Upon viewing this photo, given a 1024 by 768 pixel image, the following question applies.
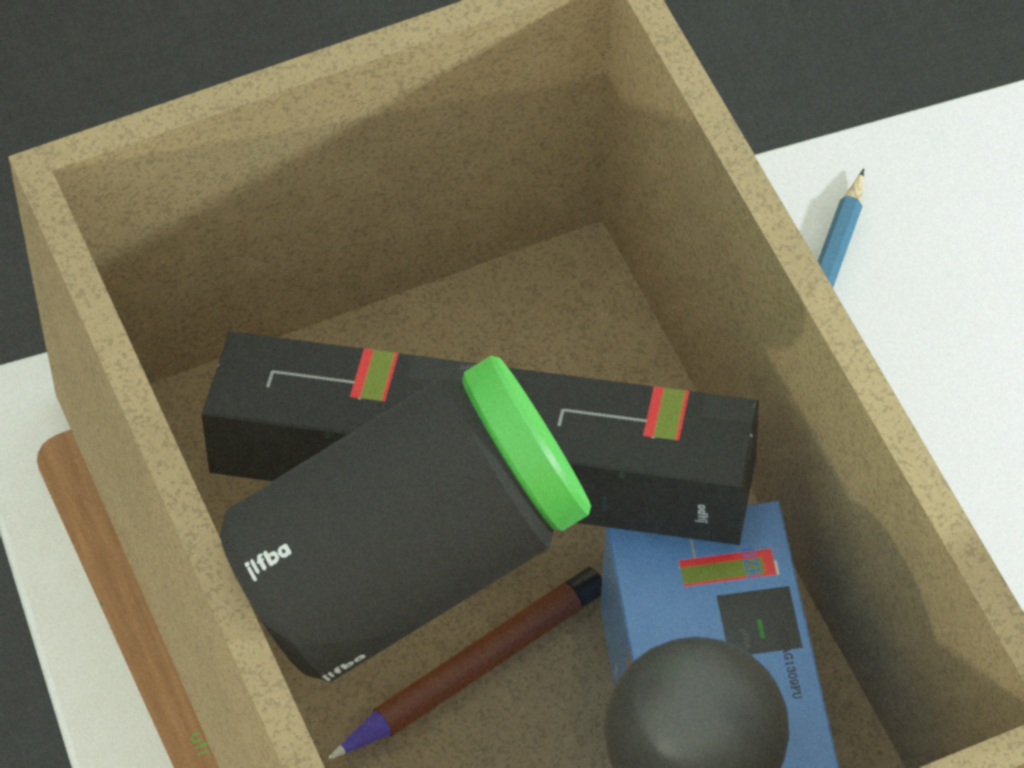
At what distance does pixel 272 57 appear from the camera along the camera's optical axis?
2.491 m

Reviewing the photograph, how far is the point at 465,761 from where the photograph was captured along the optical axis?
1.376m

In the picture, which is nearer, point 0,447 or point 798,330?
point 798,330

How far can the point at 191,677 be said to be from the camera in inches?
53.46

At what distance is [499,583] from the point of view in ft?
4.654

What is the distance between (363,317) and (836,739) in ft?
0.907

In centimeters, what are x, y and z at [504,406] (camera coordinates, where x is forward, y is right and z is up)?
(121.4, -0.3, -0.8)

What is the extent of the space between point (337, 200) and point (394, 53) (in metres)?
0.088

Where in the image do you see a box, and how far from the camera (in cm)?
(594, 424), 133.4 cm

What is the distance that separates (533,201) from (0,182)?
1022 millimetres

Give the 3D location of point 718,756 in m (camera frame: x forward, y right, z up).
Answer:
(1.227, 0.073, -0.131)

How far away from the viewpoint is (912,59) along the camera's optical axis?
2494 millimetres

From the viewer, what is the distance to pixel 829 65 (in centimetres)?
249.1

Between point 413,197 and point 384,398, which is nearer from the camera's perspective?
point 384,398

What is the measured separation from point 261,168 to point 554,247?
6.95 inches

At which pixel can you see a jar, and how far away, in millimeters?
(401, 520), 1210 millimeters

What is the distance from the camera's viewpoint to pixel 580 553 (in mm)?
1426

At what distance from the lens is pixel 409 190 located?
1.434m
